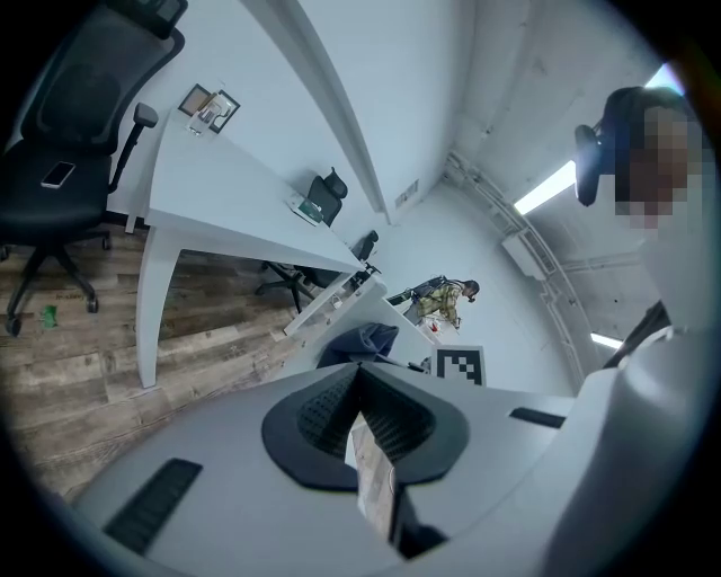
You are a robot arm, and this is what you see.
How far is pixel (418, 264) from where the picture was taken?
3.25 metres.
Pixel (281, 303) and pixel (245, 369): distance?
0.69 metres.
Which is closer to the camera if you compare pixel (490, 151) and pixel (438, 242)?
Pixel (490, 151).
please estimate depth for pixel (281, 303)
1.36 metres.
